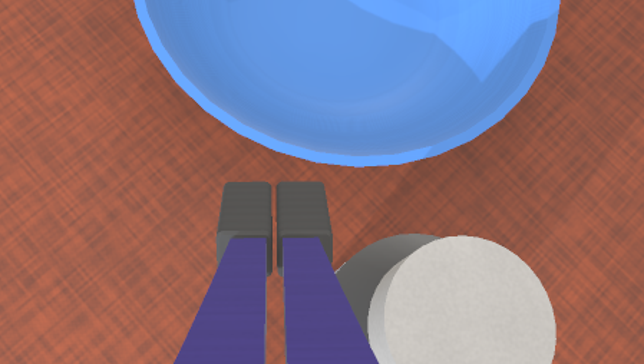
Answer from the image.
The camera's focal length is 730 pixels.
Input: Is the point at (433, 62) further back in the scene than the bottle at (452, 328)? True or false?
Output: true
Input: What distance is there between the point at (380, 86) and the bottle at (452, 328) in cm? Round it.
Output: 12
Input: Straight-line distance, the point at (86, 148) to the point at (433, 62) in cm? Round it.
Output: 11
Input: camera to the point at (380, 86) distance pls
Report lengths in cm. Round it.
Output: 24
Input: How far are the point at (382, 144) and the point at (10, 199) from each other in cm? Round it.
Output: 11
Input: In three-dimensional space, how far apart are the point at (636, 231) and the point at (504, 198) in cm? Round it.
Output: 4
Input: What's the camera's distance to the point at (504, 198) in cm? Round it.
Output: 24
